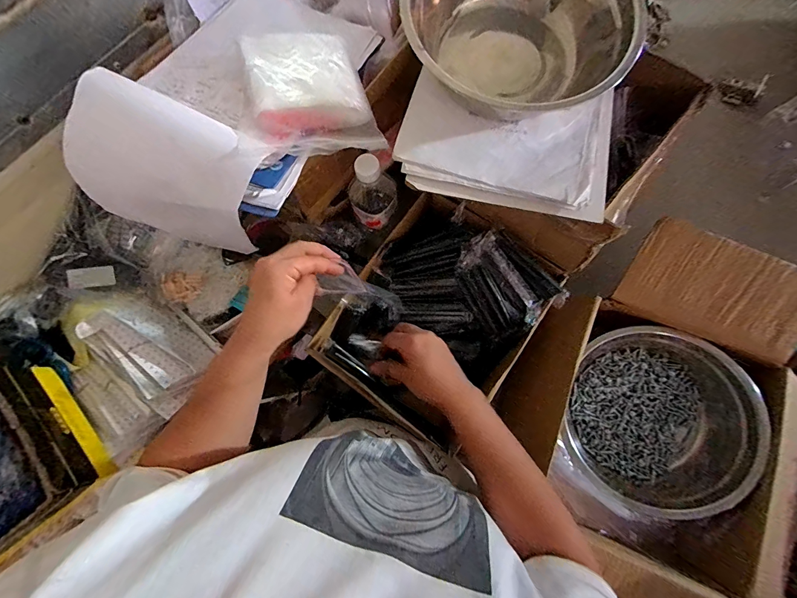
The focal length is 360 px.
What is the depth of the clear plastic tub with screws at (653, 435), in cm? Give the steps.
Edges: (562, 427), (771, 425)
Real size ≈ 30.3 cm
Size in pixels = √((771 - 562)² + (427 - 425)²) = 209 px
Distance = focal length × real size / size in pixels = 360 × 30.3 / 209 = 52.2 cm
